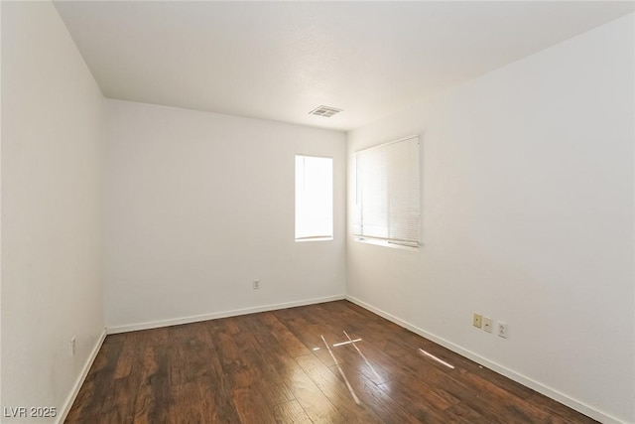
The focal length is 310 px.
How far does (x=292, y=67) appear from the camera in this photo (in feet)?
8.45

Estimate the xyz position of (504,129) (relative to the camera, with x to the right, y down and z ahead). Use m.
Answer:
(1.53, -0.67, 2.56)

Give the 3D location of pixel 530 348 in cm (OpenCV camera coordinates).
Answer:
(161, 103, 237)

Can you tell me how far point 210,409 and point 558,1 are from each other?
10.8ft

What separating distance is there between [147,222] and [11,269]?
2.30 metres

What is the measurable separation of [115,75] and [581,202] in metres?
3.80

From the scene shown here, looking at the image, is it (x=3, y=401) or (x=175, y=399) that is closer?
(x=3, y=401)

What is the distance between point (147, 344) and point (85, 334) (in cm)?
72

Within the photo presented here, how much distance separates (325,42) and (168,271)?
298 centimetres

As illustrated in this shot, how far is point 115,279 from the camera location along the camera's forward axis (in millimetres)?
3406

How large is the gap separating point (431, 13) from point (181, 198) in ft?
10.2

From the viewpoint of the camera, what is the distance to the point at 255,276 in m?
4.11

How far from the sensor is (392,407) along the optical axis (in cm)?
213

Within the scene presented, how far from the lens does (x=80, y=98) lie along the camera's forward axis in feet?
8.06

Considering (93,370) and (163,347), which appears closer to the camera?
(93,370)

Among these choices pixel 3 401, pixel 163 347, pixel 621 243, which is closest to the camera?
pixel 3 401

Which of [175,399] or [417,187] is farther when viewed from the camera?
[417,187]

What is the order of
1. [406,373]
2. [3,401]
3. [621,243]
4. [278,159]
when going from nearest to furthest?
[3,401] < [621,243] < [406,373] < [278,159]

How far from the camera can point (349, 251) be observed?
4668mm

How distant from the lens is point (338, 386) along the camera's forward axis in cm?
238

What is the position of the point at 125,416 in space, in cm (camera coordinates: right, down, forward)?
(-125, 133, 204)

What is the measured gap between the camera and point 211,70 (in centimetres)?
265
